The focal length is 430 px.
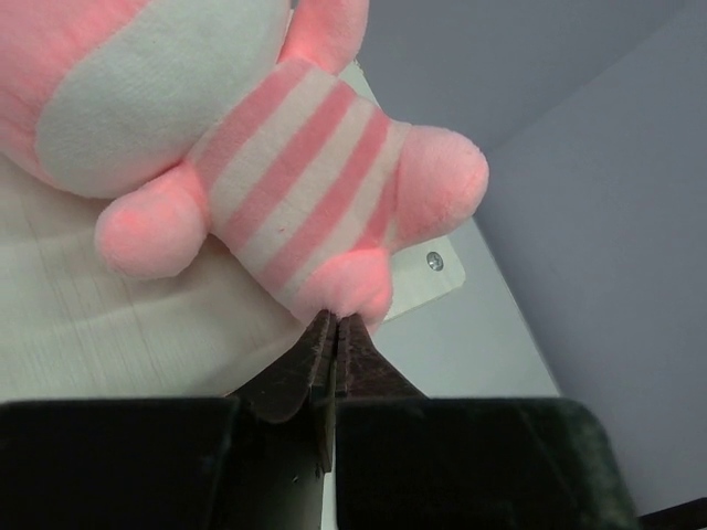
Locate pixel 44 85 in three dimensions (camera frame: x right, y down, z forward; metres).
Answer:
(-0.076, -0.045, 0.104)

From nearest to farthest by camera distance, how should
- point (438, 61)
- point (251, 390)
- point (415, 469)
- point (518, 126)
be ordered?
point (415, 469) < point (251, 390) < point (438, 61) < point (518, 126)

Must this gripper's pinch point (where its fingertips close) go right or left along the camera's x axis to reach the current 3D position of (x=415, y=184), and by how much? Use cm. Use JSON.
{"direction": "right", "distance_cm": 2.7}

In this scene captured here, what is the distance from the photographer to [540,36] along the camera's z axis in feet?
1.752

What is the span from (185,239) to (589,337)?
82.8cm

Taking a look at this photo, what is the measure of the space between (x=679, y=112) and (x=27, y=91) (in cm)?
78.8

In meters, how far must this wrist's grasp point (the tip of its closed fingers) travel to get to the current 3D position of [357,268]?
0.018

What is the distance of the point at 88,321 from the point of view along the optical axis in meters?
0.139

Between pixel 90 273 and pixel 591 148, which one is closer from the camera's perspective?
pixel 90 273

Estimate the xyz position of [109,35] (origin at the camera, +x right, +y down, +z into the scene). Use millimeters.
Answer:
(-61, -58, 105)

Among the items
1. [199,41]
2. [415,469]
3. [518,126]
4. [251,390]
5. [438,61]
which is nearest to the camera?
[415,469]

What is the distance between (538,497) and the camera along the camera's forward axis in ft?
0.096

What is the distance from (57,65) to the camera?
103 mm

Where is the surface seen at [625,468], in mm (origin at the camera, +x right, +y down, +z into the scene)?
(499, 366, 792)

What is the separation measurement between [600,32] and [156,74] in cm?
66.6

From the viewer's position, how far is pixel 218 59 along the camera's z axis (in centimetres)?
12.6

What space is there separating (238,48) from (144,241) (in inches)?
2.52

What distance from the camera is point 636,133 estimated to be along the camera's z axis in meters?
0.674

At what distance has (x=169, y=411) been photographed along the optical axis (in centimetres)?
3.3

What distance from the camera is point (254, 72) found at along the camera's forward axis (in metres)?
0.139

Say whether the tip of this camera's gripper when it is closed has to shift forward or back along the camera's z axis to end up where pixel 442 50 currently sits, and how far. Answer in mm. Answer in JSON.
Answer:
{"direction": "forward", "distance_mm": 338}

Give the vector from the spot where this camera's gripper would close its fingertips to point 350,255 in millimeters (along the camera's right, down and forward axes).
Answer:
(4, -22, 2)

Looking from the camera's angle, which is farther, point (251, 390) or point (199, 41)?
point (199, 41)

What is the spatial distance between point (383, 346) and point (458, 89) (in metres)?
0.372

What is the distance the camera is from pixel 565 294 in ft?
2.670

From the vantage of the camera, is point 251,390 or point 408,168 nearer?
point 251,390

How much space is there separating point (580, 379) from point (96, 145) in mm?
897
